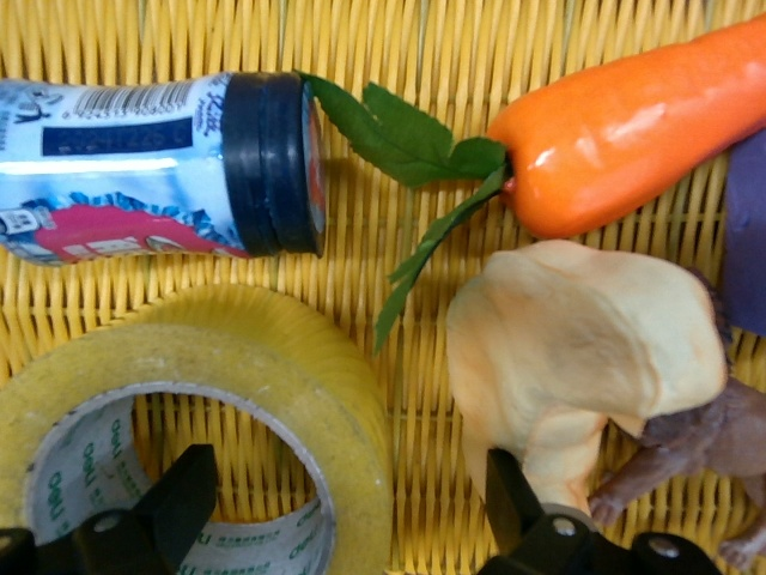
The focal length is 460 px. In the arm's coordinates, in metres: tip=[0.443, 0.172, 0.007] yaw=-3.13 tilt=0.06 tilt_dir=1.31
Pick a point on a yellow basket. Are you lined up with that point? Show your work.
Yellow basket: at (459, 59)
Going straight down, the gripper lands at: (355, 458)
Error right in the picture ≈ 0.036 m
Error up in the picture ≈ 0.133 m
Picture right, in the arm's axes = (cos(yaw), sin(yaw)) = (cos(-3.13), sin(-3.13)) = (-1.000, -0.012)
Picture up, in the arm's axes = (-sin(yaw), cos(yaw)) = (0.012, -1.000)
Move = error right · picture right + error up · picture up = 0.036 · (-1.000, -0.012) + 0.133 · (0.012, -1.000) = (-0.034, -0.133) m
New position = tip + move = (0.443, 0.172) + (-0.034, -0.133) = (0.409, 0.039) m
Distance to move = √((-0.034)² + (-0.133)²) = 0.137 m
Lined up (within 0.02 m)? 0.137 ≥ 0.02, so no
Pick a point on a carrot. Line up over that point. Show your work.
Carrot: at (600, 140)
Going straight down, the gripper lands at: (355, 458)
Error right in the picture ≈ 0.066 m
Error up in the picture ≈ 0.103 m
Picture right, in the arm's axes = (cos(yaw), sin(yaw)) = (cos(-3.13), sin(-3.13)) = (-1.000, -0.012)
Picture up, in the arm's axes = (-sin(yaw), cos(yaw)) = (0.012, -1.000)
Move = error right · picture right + error up · picture up = 0.066 · (-1.000, -0.012) + 0.103 · (0.012, -1.000) = (-0.065, -0.104) m
New position = tip + move = (0.443, 0.172) + (-0.065, -0.104) = (0.378, 0.068) m
Distance to move = √((-0.065)² + (-0.104)²) = 0.123 m
Lined up already (within 0.02 m)? 0.123 ≥ 0.02, so no
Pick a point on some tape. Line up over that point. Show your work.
Tape: at (248, 347)
Going straight down, the gripper lands at: (355, 458)
Error right in the picture ≈ -0.021 m
Error up in the picture ≈ 0.054 m
Picture right, in the arm's axes = (cos(yaw), sin(yaw)) = (cos(-3.13), sin(-3.13)) = (-1.000, -0.012)
Picture up, in the arm's axes = (-sin(yaw), cos(yaw)) = (0.012, -1.000)
Move = error right · picture right + error up · picture up = -0.021 · (-1.000, -0.012) + 0.054 · (0.012, -1.000) = (0.022, -0.054) m
New position = tip + move = (0.443, 0.172) + (0.022, -0.054) = (0.465, 0.118) m
Distance to move = √(0.022² + (-0.054)²) = 0.058 m
Lined up already (within 0.02 m)? 0.058 ≥ 0.02, so no
